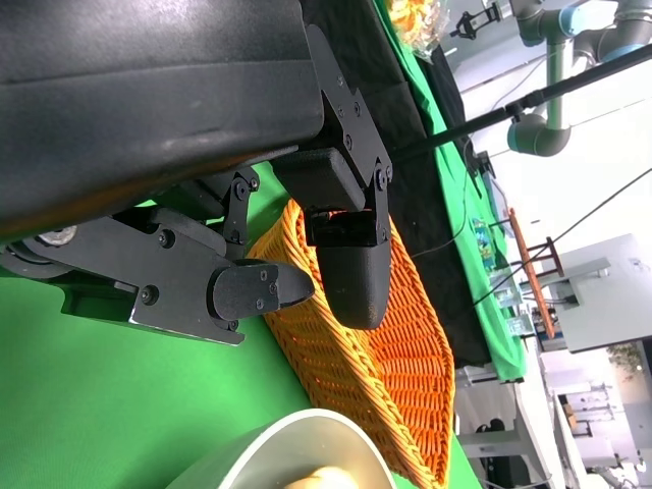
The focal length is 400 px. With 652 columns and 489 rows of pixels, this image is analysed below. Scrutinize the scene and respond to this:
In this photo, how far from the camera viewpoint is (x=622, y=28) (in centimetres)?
130.2

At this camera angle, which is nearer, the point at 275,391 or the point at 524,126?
the point at 275,391

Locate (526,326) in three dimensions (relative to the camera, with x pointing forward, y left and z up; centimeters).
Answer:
(105.8, -51.4, -21.6)

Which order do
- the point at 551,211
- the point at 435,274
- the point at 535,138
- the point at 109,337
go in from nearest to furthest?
the point at 109,337 < the point at 435,274 < the point at 535,138 < the point at 551,211

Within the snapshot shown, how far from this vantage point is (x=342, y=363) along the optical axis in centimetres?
29.9

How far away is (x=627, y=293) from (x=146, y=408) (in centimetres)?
156.1

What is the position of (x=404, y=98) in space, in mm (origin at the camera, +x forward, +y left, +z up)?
(816, -147, 300)

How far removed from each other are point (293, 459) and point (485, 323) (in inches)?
33.13

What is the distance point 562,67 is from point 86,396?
1435 millimetres

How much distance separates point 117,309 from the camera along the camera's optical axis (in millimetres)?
83

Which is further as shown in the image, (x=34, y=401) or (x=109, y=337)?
(x=109, y=337)

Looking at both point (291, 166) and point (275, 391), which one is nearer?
point (291, 166)

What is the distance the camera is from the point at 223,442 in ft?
0.879

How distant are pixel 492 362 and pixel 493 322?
126 mm

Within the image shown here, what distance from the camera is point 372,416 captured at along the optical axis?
318 mm

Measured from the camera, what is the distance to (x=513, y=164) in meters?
1.887

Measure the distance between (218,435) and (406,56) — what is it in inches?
31.58

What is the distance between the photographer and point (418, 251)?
96.0 cm

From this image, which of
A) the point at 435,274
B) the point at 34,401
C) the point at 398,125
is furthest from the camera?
the point at 435,274

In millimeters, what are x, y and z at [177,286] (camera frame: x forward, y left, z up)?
(91, 35, -9)

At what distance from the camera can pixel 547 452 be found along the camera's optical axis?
1.294 m

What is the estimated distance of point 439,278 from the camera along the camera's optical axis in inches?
38.53

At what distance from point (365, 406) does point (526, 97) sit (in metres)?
0.663
